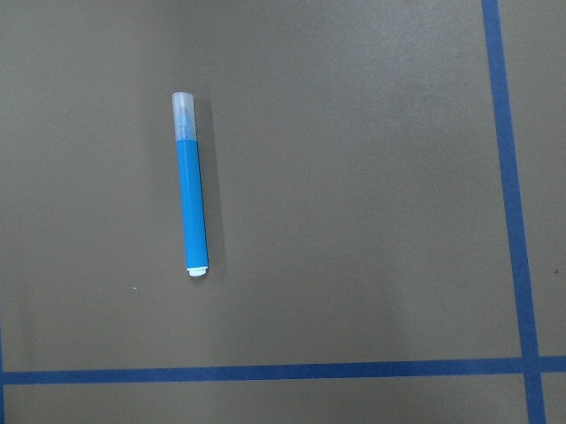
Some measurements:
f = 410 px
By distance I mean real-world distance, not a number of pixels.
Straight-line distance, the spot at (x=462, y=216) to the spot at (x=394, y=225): 4.4 cm.
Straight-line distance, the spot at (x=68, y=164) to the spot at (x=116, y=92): 7.0 cm.
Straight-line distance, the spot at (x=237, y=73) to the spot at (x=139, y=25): 9.3 cm.
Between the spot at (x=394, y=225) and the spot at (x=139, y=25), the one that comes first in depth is the spot at (x=394, y=225).
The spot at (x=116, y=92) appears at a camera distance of 32.2 cm.
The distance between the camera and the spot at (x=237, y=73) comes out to 30.4 cm.
